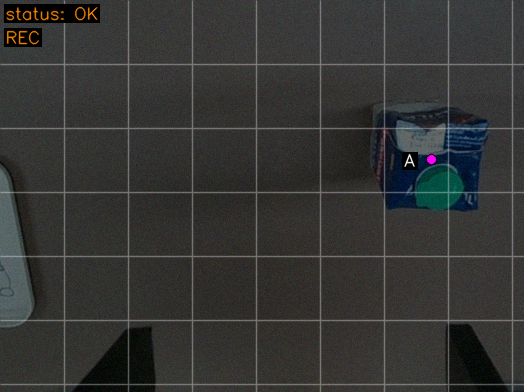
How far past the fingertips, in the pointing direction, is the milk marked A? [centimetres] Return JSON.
{"result_cm": 18.4}
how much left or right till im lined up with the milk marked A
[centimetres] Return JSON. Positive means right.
{"right_cm": 8.1}
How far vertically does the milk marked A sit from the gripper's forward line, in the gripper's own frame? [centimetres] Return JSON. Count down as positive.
{"down_cm": -3.4}
